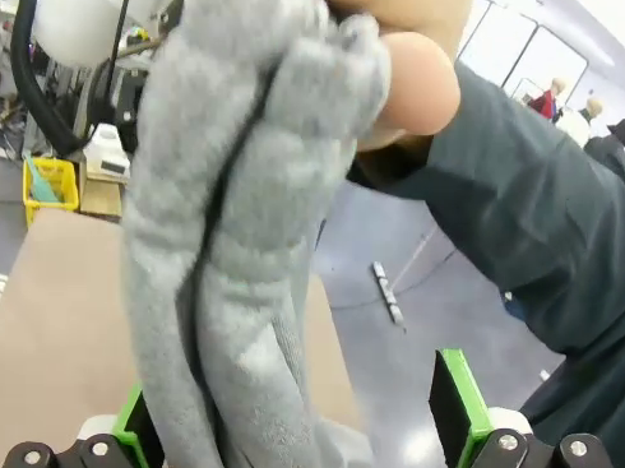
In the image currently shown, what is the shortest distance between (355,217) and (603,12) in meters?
3.204

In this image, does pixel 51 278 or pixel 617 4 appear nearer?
pixel 51 278

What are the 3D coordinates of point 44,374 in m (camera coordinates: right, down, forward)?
(-0.359, 0.188, 0.528)

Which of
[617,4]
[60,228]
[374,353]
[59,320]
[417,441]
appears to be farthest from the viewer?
[617,4]

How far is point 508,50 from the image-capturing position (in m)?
4.884

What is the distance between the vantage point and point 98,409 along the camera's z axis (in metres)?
0.531

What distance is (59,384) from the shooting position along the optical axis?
1.735ft

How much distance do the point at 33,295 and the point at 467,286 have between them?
10.024 ft

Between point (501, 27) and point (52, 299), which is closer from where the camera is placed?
point (52, 299)

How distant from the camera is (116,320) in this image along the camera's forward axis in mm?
661

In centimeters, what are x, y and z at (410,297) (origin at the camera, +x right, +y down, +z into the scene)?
(59.8, 39.1, 278.1)

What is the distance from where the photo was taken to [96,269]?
721mm

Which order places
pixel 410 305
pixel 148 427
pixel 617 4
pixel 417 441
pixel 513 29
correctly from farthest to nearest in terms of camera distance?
pixel 513 29 → pixel 617 4 → pixel 410 305 → pixel 417 441 → pixel 148 427

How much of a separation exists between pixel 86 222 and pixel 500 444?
2.792 ft

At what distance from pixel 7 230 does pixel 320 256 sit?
1711 mm

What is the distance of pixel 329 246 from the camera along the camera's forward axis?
2832mm

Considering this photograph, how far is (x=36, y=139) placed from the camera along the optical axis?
2.100 metres

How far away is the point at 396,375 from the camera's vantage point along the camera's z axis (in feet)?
7.138

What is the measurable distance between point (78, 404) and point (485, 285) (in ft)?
10.753

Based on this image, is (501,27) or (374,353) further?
(501,27)

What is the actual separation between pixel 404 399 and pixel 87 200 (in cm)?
176.8

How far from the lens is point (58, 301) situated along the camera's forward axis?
0.630m

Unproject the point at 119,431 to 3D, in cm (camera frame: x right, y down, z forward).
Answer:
(-4.4, 4.5, 9.3)
